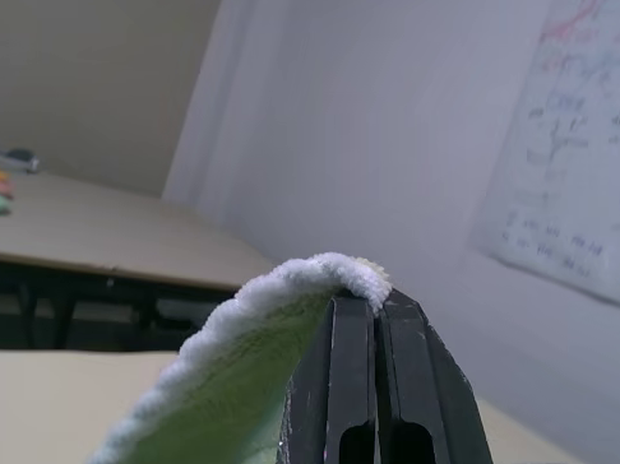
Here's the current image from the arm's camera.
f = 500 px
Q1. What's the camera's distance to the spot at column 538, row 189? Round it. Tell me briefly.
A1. Looks like 1.3 m.

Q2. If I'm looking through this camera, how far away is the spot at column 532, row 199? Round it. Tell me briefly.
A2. Estimated at 1.3 m.

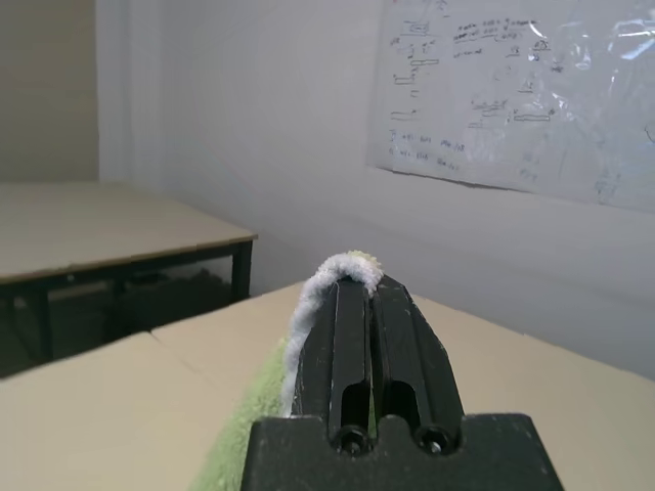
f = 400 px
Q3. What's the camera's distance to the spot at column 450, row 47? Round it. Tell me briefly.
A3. Looks like 1.2 m.

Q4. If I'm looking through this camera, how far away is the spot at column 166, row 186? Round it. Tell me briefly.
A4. Estimated at 2.2 m.

